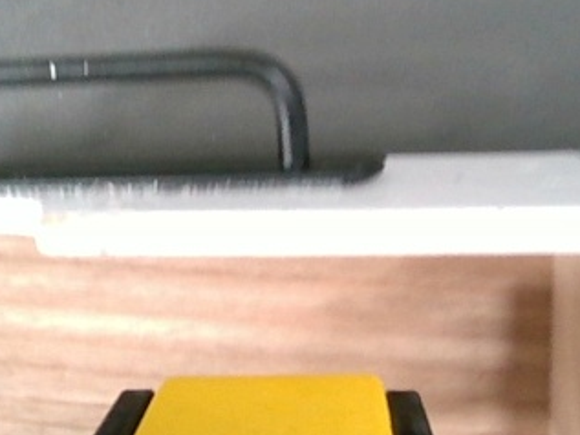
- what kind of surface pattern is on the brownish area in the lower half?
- It has a streaky, horizontal wood-grain look.
- In this image, is point (386, 293) over 9.4 centimeters away from the camera? True or false?
- True.
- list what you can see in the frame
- A bent black bar on a black base, a white ledge or panel edge, a grey surface, a wood-look surface, and a yellow piece with black parts on either side at the bottom edge.
- I'd like to know the distance between the white panel at pixel (260, 225) and point (81, 211). (Unit: cm)
- Roughly 4.2 centimeters.
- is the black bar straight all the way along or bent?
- It's bent, running sideways and then curving down at its right end.
- Who's farther from the camera here, point (476, 66) or the white panel at pixel (260, 225)?
- I'd go with point (476, 66).
- In this picture, how far from the camera is point (344, 183)? (Unit: cm)
- It's 18.0 centimeters away.
